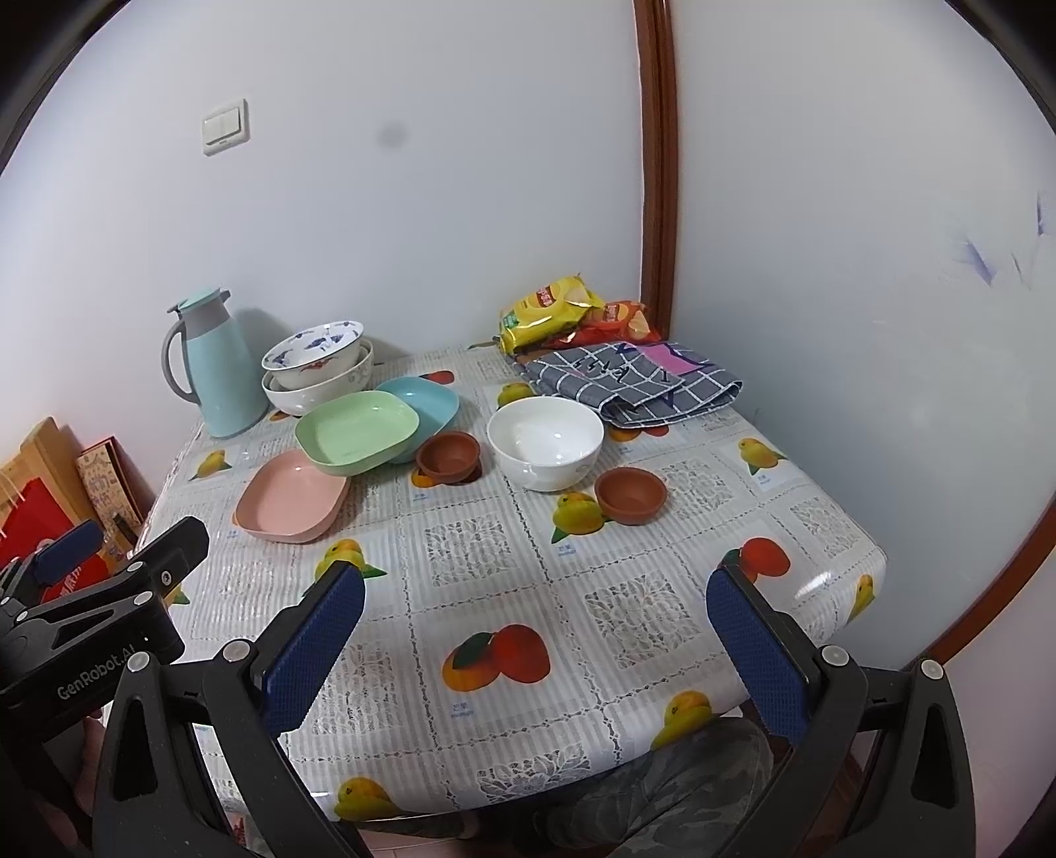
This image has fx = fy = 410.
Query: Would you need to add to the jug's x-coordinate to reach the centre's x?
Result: yes
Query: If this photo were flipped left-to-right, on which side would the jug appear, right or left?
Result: right
